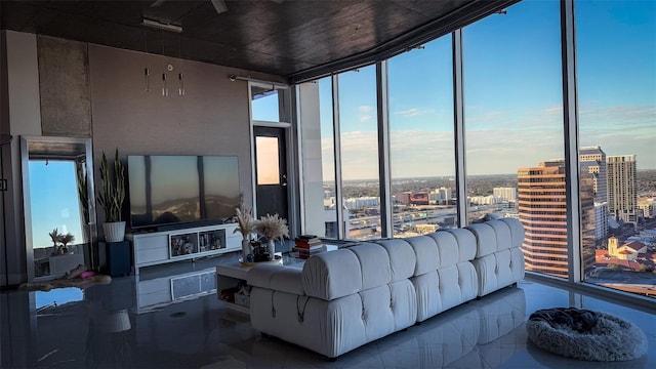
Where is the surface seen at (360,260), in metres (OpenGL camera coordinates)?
(0.21, -0.51, -2.92)

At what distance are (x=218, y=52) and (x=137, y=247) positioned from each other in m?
3.07

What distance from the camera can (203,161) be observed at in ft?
22.3

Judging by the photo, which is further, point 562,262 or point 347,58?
point 347,58

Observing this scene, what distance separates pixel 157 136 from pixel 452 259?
4.84m

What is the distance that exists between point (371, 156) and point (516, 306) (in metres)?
3.69

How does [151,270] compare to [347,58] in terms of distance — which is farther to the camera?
[347,58]

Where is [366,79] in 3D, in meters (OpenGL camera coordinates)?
(0.62, 1.70, -7.11)

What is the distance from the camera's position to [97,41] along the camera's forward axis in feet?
19.5

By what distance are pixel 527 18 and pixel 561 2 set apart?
48 cm

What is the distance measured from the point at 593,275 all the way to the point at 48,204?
6387mm

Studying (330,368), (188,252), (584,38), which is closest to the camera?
(330,368)

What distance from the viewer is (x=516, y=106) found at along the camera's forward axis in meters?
5.03

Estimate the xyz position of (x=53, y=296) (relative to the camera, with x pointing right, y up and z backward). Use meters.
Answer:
(-2.97, -1.21, -4.76)

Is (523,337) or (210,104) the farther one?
(210,104)

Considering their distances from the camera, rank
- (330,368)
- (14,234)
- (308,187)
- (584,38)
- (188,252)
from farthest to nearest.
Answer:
1. (308,187)
2. (188,252)
3. (14,234)
4. (584,38)
5. (330,368)

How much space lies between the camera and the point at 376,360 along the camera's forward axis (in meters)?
2.84

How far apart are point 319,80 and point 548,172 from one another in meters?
4.44

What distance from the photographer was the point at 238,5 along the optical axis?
4.81 m

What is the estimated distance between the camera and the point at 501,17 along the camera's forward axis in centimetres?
510

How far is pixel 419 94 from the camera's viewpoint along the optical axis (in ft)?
20.5

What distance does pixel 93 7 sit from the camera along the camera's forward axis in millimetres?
4781

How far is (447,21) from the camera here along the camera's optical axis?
5.39 meters
